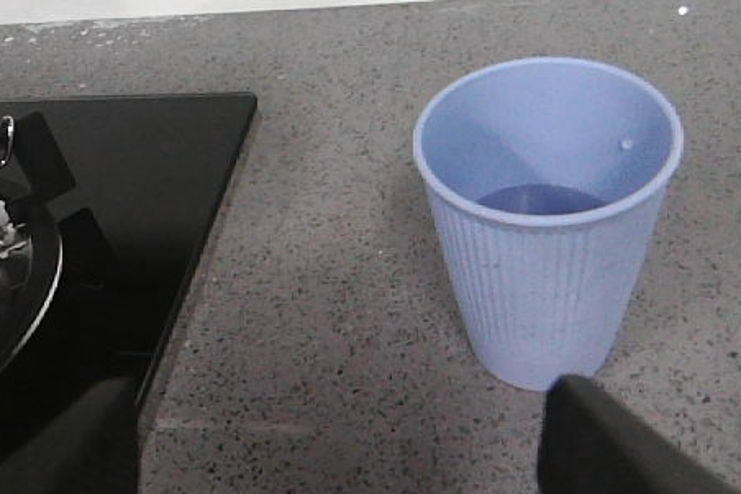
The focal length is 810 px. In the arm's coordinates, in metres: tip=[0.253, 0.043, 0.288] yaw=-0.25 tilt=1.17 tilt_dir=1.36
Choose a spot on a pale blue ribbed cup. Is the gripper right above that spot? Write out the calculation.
Pale blue ribbed cup: pixel (548, 219)
Spot straight below the gripper: below the picture
Offset right in the picture ≈ 0.050 m
Offset up in the picture ≈ 0.103 m
Picture right, in the arm's axes = (cos(yaw), sin(yaw)) = (cos(-0.25), sin(-0.25)) = (0.969, -0.247)
Picture up, in the arm's axes = (-sin(yaw), cos(yaw)) = (0.247, 0.969)
Move = offset right × picture right + offset up × picture up = 0.050 × (0.969, -0.247) + 0.103 × (0.247, 0.969) = (0.074, 0.087) m
Goal = tip + move = (0.253, 0.043) + (0.074, 0.087) = (0.327, 0.130) m
Length of the move = √(0.074² + 0.087²) = 0.114 m
Lined up (within 0.02 m)? 0.114 ≥ 0.02, so no
